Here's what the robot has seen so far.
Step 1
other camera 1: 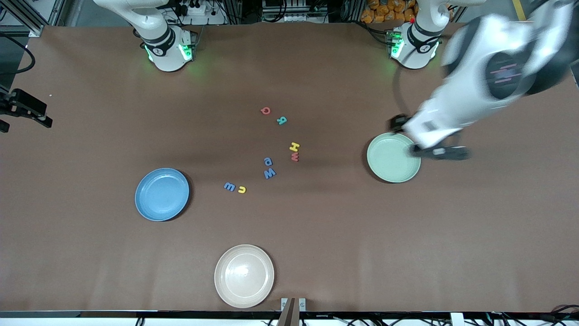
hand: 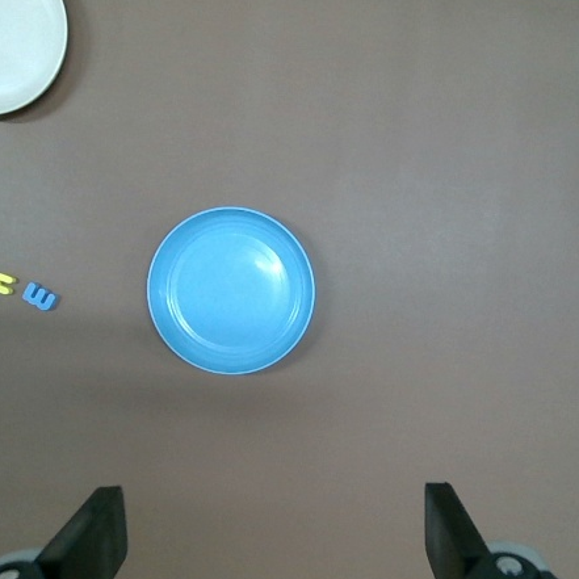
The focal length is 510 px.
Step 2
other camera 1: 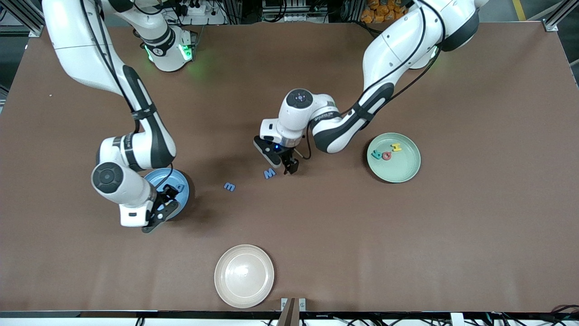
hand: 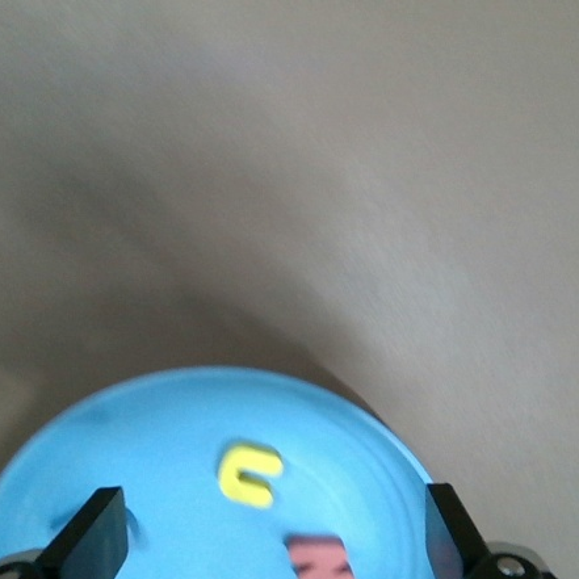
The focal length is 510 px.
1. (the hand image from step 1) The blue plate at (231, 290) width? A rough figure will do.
About 0.20 m.
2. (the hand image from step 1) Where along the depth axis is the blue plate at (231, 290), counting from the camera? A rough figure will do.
Depth: 0.62 m.
